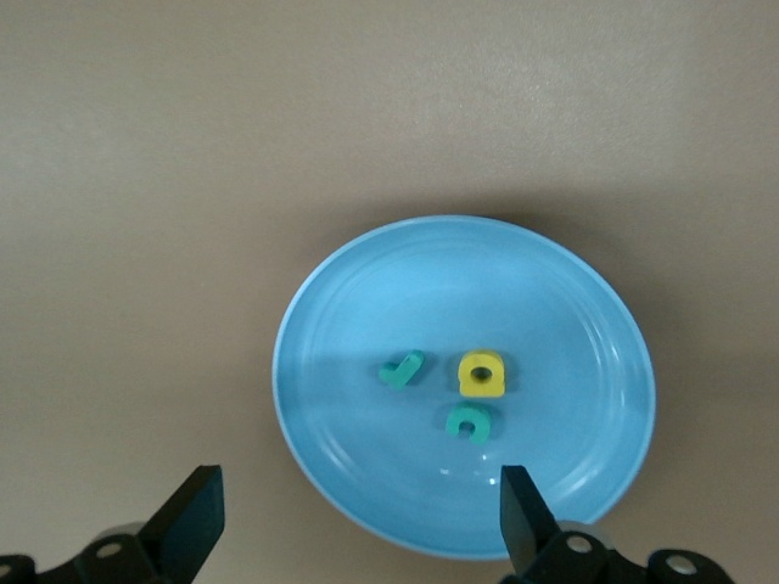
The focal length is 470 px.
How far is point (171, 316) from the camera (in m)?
0.293
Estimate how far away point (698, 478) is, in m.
0.253
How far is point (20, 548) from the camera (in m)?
0.388
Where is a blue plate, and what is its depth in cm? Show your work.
Location: (364, 304)
Opposite edges: (292, 454), (630, 316)
Size in pixels = sqrt((630 - 292)^2 + (454 - 316)^2) = 365 px
Physical size: about 19.2 cm
Depth = focal length * physical size / size in pixels = 470 * 19.2 / 365 = 24.7 cm
